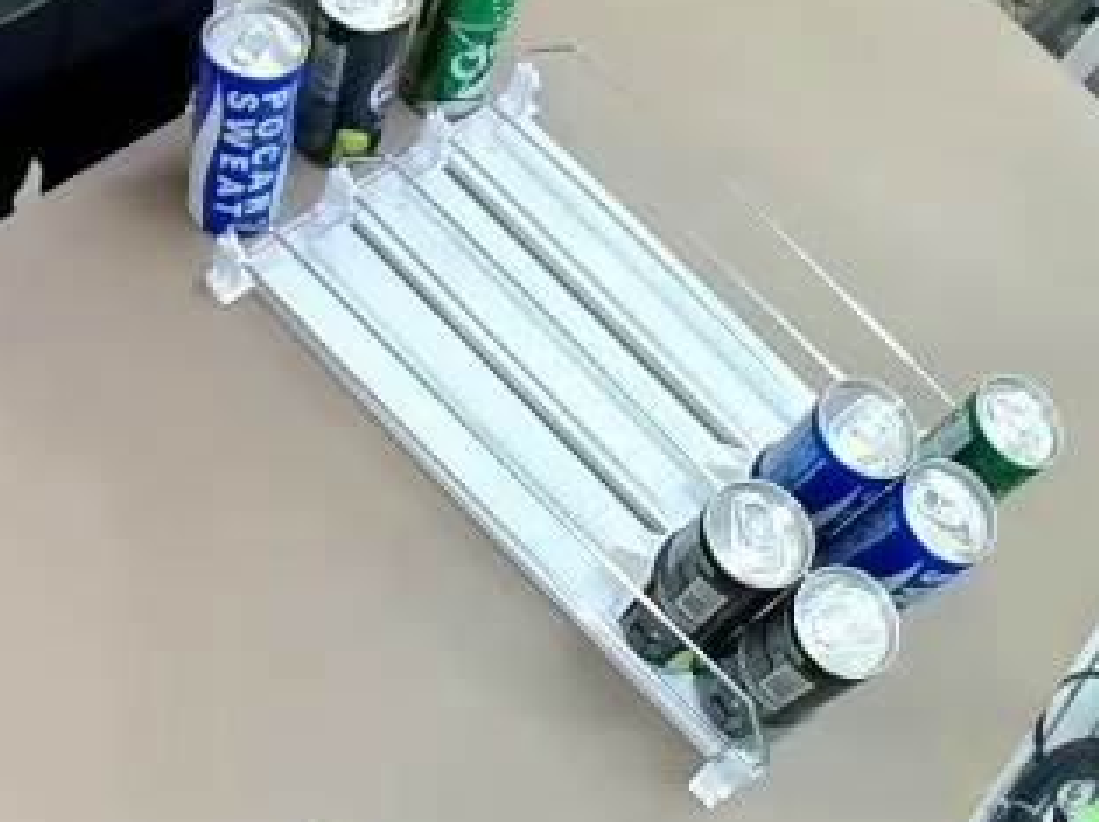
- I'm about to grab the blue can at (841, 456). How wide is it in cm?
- 6.6 cm
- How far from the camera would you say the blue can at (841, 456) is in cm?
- Looks like 55.5 cm.
